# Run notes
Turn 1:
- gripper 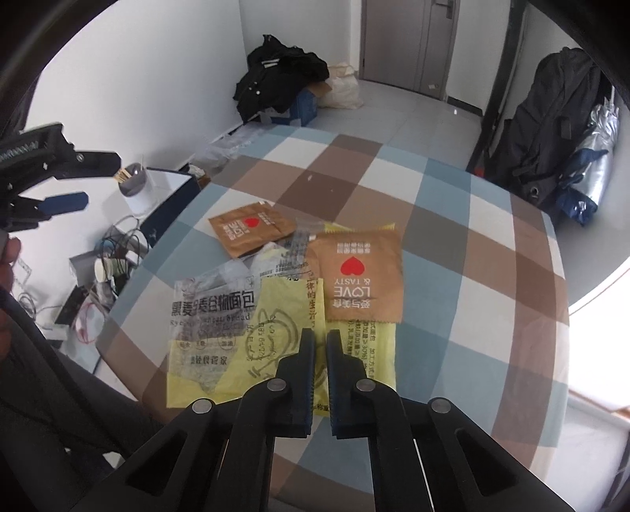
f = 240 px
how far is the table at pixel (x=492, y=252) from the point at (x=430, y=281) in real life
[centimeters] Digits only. 9
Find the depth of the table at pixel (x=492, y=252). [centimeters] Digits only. 20
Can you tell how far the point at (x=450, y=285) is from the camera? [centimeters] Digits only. 18
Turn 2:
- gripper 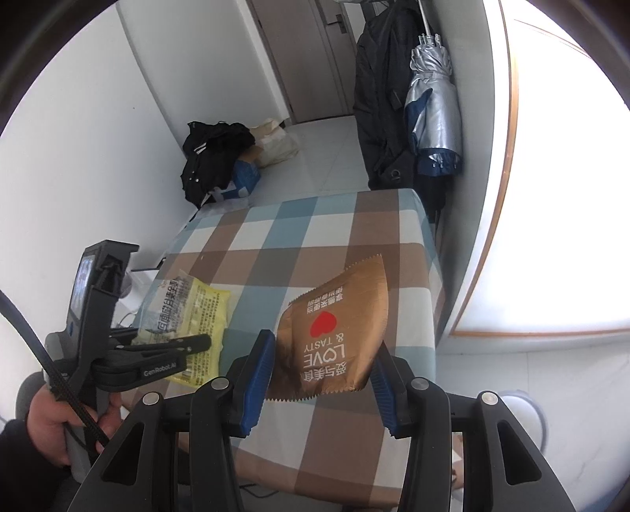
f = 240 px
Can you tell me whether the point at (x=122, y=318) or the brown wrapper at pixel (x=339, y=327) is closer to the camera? brown wrapper at pixel (x=339, y=327)
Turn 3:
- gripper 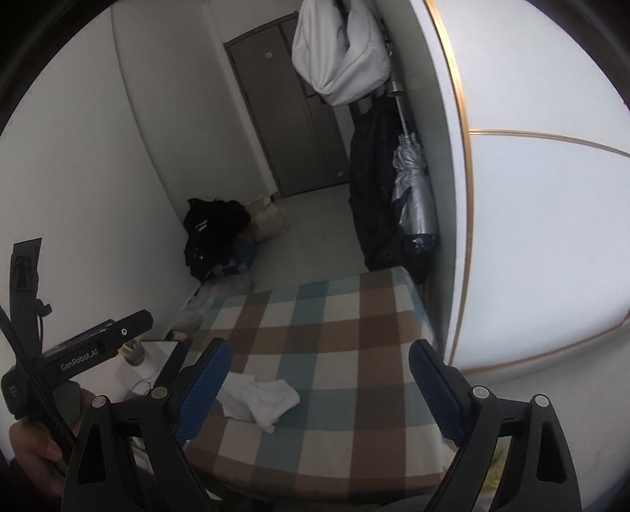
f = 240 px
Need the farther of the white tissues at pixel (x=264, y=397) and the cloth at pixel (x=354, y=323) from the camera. cloth
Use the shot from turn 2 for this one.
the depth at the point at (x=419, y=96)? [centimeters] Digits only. 24
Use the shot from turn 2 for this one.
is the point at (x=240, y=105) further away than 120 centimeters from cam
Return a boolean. True
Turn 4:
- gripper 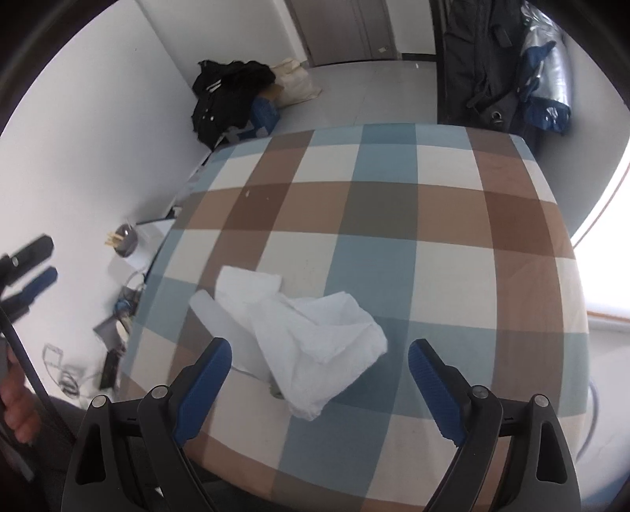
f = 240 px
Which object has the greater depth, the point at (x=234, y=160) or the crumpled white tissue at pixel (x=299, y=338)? point at (x=234, y=160)
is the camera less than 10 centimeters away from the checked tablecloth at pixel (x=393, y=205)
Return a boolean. False
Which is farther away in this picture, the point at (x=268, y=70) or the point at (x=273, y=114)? point at (x=273, y=114)
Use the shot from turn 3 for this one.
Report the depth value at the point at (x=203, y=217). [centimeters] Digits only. 133
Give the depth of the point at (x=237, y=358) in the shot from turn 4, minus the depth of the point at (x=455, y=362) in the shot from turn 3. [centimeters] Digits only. -32
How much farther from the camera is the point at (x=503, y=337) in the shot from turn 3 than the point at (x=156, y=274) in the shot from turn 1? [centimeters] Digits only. 22
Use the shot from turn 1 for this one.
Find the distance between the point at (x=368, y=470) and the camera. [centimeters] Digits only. 12
